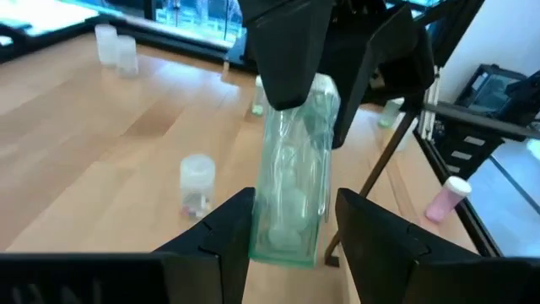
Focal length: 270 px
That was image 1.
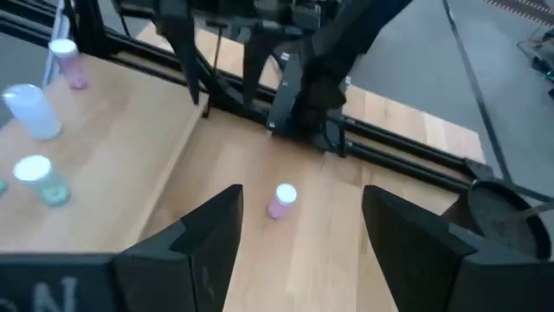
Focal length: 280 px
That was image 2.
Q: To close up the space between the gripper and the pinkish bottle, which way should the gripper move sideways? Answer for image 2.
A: left
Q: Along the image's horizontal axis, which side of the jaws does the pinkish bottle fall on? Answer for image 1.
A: right
